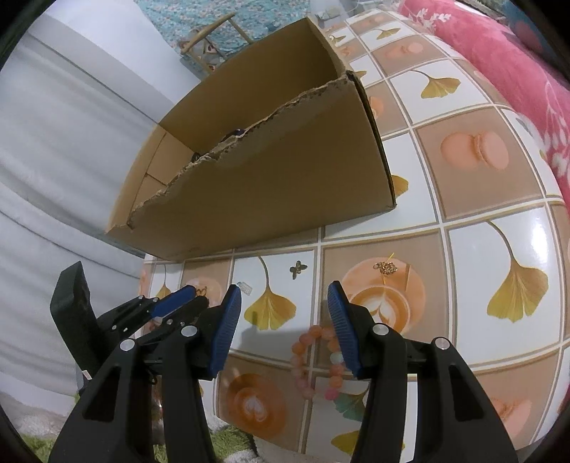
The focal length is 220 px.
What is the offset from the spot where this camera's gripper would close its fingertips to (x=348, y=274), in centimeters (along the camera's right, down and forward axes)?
(4.8, -0.8, 2.5)

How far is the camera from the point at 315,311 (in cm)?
15.7

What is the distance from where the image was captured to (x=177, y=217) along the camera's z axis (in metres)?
0.163

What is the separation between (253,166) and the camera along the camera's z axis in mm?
113

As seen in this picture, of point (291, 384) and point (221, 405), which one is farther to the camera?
point (221, 405)

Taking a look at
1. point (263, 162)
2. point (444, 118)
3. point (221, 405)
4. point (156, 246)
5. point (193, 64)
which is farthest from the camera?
point (193, 64)

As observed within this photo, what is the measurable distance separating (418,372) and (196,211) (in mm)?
168

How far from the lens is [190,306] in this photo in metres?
0.201

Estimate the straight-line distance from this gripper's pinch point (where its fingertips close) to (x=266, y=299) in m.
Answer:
0.062

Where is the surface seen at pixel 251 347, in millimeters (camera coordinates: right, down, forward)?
(-27, 98, 174)

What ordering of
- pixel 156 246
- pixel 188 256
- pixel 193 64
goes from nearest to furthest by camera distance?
pixel 156 246, pixel 188 256, pixel 193 64

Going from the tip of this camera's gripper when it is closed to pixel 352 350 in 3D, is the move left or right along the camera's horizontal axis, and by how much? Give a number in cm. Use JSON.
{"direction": "right", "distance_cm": 2.6}

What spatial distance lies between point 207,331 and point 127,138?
1.632 metres

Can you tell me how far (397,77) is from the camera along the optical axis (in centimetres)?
18.3

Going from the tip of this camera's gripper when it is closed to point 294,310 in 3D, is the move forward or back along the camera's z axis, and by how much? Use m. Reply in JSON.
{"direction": "forward", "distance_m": 0.038}

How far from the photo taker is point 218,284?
0.225 m

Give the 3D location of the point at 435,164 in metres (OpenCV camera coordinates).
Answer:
(0.121, -0.057, 0.137)

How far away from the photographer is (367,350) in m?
0.069

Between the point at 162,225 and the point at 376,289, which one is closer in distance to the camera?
the point at 376,289

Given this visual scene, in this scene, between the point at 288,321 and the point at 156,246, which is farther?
the point at 156,246

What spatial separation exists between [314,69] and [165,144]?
264 mm

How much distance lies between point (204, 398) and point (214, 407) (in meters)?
0.018

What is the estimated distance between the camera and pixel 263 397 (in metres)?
0.147

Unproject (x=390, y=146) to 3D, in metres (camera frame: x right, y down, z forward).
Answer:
(0.098, -0.080, 0.169)

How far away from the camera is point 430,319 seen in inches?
4.30

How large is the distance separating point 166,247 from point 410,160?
10.57 inches

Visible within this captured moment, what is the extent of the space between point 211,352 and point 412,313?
121 mm
